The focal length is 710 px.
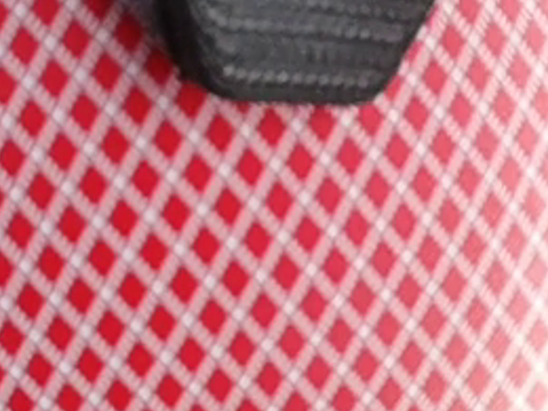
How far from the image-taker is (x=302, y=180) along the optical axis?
5.0cm

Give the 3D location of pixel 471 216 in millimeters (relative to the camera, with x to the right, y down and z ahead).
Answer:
(15, 1, 52)

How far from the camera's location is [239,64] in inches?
1.67

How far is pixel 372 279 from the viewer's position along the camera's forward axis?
51 millimetres

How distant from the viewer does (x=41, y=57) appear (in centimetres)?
4.6

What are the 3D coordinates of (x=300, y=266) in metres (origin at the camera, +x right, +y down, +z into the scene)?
(0.002, 0.004, 0.050)

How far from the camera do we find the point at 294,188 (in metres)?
0.05

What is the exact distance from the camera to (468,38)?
0.05 m

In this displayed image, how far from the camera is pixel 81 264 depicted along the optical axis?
1.88 inches

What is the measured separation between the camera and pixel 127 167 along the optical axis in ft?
0.16

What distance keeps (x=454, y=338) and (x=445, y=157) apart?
14 millimetres

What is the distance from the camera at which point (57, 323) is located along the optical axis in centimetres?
4.8

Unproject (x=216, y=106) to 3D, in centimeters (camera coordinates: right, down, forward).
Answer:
(-0.4, -0.7, 4.8)
